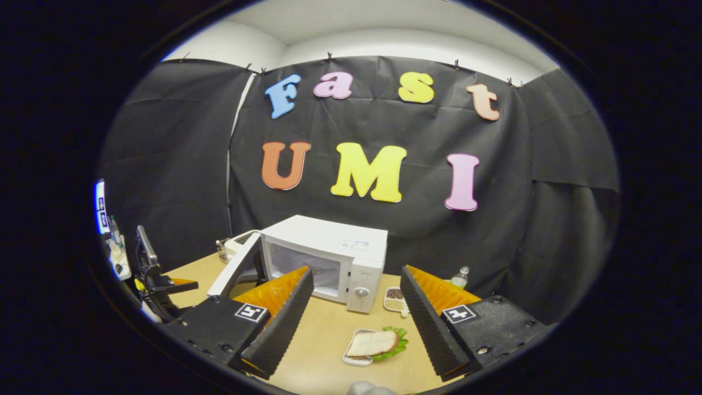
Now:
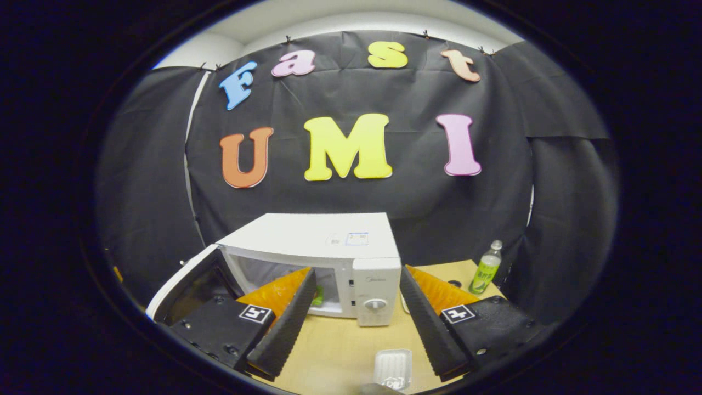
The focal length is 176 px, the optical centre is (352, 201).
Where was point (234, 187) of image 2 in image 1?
[270, 187]
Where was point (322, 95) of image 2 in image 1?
[355, 122]
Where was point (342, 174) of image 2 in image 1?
[361, 194]
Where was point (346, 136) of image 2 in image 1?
[370, 163]
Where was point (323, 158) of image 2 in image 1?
[348, 178]
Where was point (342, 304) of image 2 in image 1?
[339, 290]
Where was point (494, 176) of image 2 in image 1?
[490, 213]
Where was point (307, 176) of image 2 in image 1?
[333, 190]
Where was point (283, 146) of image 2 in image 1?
[317, 161]
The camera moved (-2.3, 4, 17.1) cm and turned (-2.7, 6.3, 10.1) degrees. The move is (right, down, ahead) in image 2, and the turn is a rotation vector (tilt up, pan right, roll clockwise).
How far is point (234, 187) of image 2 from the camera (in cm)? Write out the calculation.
Match in image 1: (270, 187)
Lens distortion: too large to triangulate
Depth ≈ 71.0 cm
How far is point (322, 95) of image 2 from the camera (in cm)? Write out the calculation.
Match in image 1: (355, 122)
Lens distortion: too large to triangulate
Depth ≈ 63.1 cm
